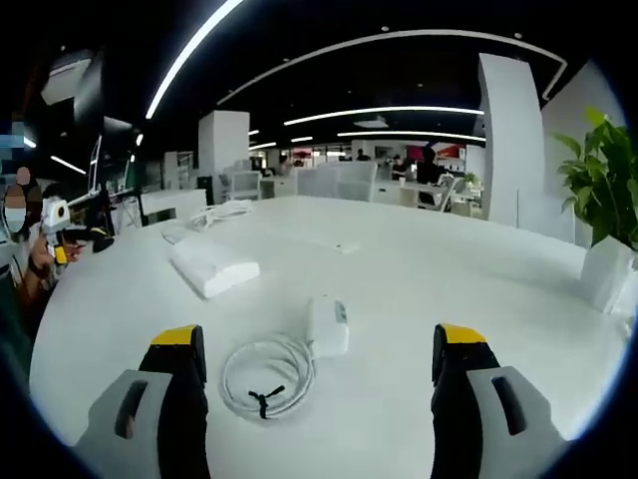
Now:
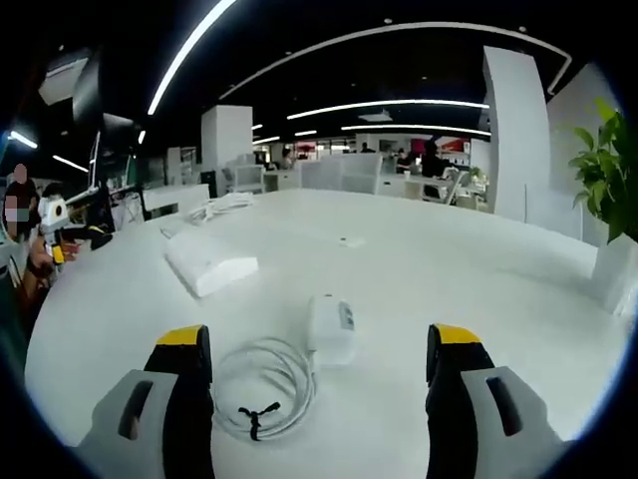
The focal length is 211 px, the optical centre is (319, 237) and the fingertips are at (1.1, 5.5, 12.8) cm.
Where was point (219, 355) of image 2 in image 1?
[229, 348]
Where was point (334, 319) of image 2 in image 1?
[330, 316]
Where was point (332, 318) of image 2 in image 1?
[329, 315]
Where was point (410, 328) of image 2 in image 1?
[407, 324]
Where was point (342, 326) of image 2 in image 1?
[337, 321]
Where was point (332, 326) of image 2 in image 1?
[329, 321]
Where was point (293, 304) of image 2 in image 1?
[293, 305]
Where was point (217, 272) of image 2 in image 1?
[223, 276]
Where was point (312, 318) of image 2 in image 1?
[311, 315]
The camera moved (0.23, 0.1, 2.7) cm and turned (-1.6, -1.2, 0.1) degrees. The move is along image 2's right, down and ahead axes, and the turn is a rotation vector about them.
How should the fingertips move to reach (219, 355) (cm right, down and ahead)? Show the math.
In image 1: (229, 348)
Lens distortion: too large to triangulate
Depth ≈ 14.2 cm
Right of the camera ≈ -8.3 cm
Down from the camera ≈ 9.9 cm
From the fingertips = (right, down, depth) − fingertips = (-8.3, 9.9, 14.2) − (1.1, 5.5, 12.8) = (-9.4, 4.4, 1.4) cm
Between the fingers? no
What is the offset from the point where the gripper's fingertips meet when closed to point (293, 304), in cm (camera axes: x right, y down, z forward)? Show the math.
In image 1: (293, 305)
Lens distortion: small
Without the rotation = (293, 305) rotated by (1.6, 1.2, -0.1) degrees = (298, 298)
Disparity in y = 298 − 304 = -6 px, too small to triangulate
Depth ≈ 21.5 cm
Right of the camera ≈ -2.8 cm
Down from the camera ≈ 7.1 cm
From the fingertips = (right, down, depth) − fingertips = (-2.8, 7.1, 21.5) − (1.1, 5.5, 12.8) = (-3.9, 1.6, 8.7) cm
Between the fingers? no
